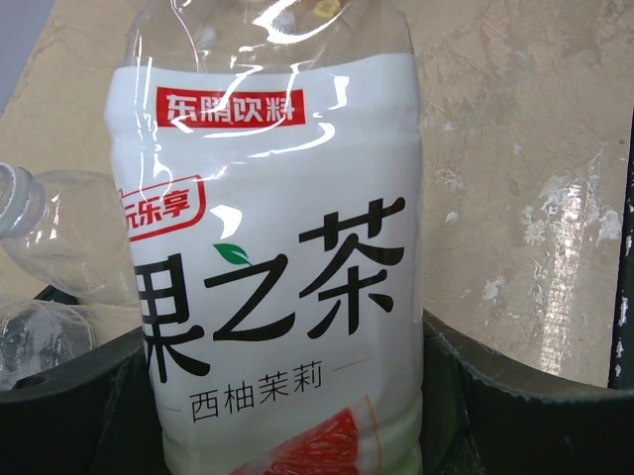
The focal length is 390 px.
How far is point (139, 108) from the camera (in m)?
0.069
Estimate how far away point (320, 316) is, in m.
0.078
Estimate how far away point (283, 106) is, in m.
0.071
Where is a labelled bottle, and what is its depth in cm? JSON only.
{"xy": [263, 118], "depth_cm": 7.0}
